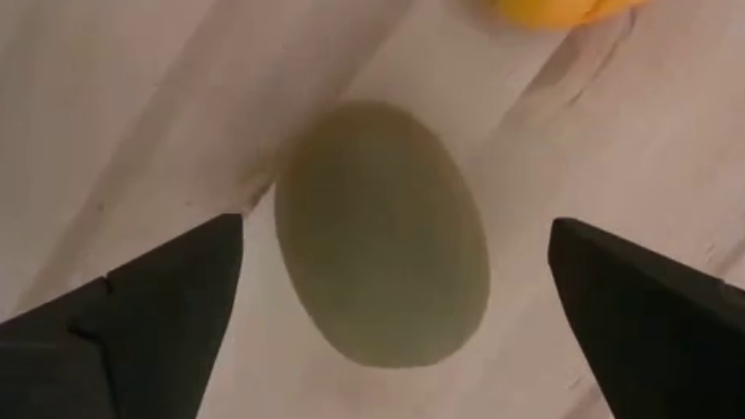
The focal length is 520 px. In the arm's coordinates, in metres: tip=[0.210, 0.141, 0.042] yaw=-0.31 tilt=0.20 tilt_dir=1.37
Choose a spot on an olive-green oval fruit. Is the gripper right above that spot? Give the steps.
Olive-green oval fruit: pixel (381, 234)
Spot straight below the gripper: (401, 212)
Offset right in the image ≈ -0.004 m
Offset up in the image ≈ -0.006 m
Image right, in the arm's axes = (cos(yaw), sin(yaw)) = (cos(-0.31), sin(-0.31)) = (0.952, -0.305)
Image up, in the arm's axes = (-sin(yaw), cos(yaw)) = (0.305, 0.952)
Move = offset right × image right + offset up × image up = -0.004 × (0.952, -0.305) + (-0.006) × (0.305, 0.952) = (-0.006, -0.004) m
Goal = tip + move = (0.210, 0.141) + (-0.006, -0.004) = (0.204, 0.137) m
Length of the move = √((-0.006)² + (-0.004)²) = 0.007 m
Lined up (within 0.02 m)? 0.007 < 0.02, so yes
